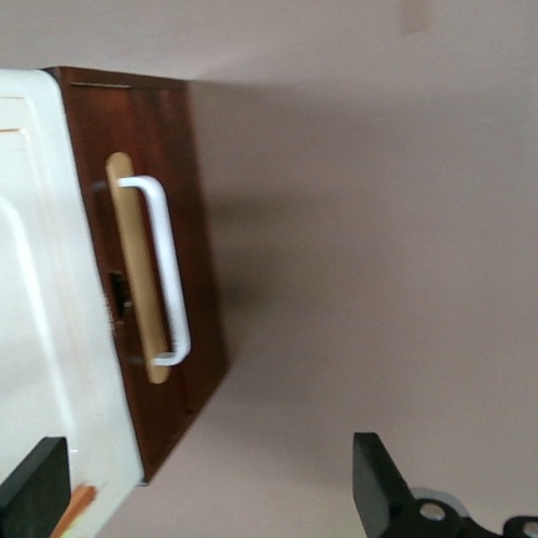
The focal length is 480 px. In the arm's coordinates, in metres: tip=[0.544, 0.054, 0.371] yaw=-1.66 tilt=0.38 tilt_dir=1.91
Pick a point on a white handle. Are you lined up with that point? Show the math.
White handle: pixel (147, 183)
Going straight down, the gripper lands at: (352, 207)
Error right in the picture: about -0.144 m
Error up in the picture: about 0.041 m
Picture right, in the arm's axes = (cos(yaw), sin(yaw)) = (cos(-1.66), sin(-1.66)) = (-0.089, -0.996)
Picture up, in the arm's axes = (-sin(yaw), cos(yaw)) = (0.996, -0.089)
Move = error right * picture right + error up * picture up = -0.144 * (-0.089, -0.996) + 0.041 * (0.996, -0.089) = (0.054, 0.140) m
New position = tip + move = (0.544, 0.054) + (0.054, 0.140) = (0.598, 0.194) m
Distance to move = sqrt(0.054^2 + 0.140^2) = 0.150 m
Lined up (within 0.02 m)? 0.150 >= 0.02, so no
